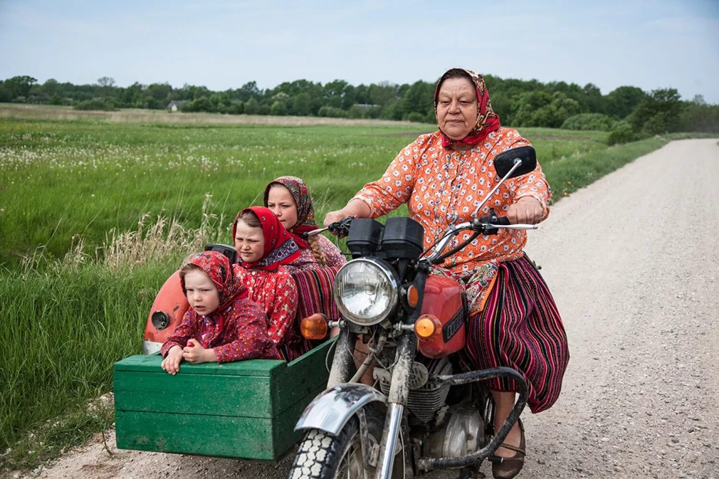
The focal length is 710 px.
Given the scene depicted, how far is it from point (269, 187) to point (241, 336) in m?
1.42

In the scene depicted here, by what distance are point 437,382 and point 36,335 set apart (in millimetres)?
2916

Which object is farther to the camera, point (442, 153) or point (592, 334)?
point (592, 334)

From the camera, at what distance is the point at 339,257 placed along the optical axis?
4.34 m

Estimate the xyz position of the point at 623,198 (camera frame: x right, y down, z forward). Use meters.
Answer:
(5.28, -0.83, 14.07)

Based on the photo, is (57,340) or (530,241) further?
(530,241)

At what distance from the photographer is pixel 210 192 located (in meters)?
9.32

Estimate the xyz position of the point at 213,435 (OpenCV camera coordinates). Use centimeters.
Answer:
(-55, 73, 264)

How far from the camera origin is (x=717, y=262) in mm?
7973

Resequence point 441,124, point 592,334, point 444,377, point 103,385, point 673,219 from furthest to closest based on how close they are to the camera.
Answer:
point 673,219 → point 592,334 → point 103,385 → point 441,124 → point 444,377

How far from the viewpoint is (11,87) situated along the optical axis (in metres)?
9.19

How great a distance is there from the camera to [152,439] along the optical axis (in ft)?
8.87

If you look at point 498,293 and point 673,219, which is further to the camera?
point 673,219

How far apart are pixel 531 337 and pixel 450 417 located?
1.55ft

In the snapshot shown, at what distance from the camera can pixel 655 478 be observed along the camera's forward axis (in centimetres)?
332

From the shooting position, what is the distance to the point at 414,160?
10.9 ft

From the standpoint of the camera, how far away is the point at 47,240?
6.72 meters

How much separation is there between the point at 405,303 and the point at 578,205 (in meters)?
11.1

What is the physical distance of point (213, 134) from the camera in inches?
1091

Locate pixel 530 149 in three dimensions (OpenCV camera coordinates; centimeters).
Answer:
(62, -33, 256)

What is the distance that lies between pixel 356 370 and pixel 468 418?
58 cm

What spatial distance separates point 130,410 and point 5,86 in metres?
7.75

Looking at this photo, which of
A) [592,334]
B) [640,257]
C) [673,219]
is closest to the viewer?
[592,334]
